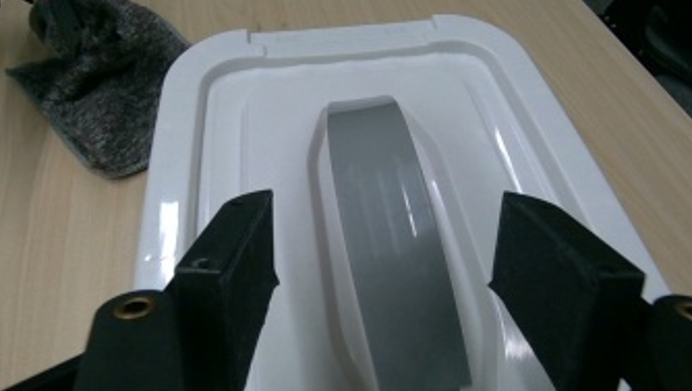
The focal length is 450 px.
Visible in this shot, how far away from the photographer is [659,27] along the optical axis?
1399mm

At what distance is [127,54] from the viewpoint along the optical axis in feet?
1.15

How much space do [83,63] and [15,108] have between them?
8.6 centimetres

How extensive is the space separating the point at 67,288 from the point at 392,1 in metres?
0.39

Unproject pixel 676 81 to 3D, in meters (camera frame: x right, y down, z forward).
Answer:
(1.045, -0.361, 1.421)

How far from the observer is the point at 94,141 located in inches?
12.19

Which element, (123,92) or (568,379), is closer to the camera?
(568,379)

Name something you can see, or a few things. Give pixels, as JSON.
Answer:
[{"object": "white lid", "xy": [400, 212]}]

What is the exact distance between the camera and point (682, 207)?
1.074ft

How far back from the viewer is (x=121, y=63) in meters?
0.35

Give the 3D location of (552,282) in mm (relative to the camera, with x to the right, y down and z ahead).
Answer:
(37, 16, 81)

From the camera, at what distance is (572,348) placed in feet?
0.25

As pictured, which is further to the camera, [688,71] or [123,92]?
[688,71]

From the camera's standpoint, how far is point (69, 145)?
1.114 feet

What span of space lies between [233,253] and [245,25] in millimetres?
406

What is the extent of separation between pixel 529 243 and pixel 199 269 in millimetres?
62

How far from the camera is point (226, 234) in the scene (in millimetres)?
80
